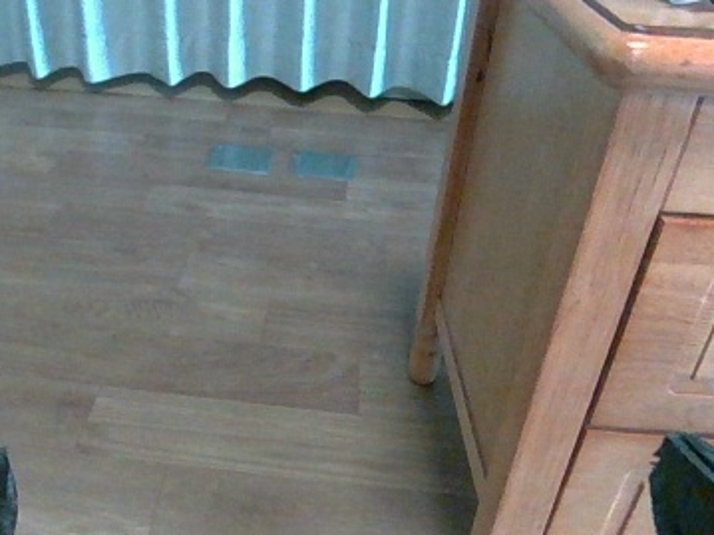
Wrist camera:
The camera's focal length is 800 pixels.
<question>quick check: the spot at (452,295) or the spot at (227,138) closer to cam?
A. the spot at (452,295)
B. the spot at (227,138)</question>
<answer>A.</answer>
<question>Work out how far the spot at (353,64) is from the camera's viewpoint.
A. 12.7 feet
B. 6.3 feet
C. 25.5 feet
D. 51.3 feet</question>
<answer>B.</answer>
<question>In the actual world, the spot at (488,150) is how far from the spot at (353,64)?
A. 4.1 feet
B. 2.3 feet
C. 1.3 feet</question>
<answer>A.</answer>
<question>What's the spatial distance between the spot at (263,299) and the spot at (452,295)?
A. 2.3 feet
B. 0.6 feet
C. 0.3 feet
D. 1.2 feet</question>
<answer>D.</answer>
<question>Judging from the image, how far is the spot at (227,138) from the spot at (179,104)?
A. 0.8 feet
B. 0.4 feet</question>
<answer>A.</answer>
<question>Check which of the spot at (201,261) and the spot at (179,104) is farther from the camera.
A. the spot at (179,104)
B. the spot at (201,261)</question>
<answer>A.</answer>
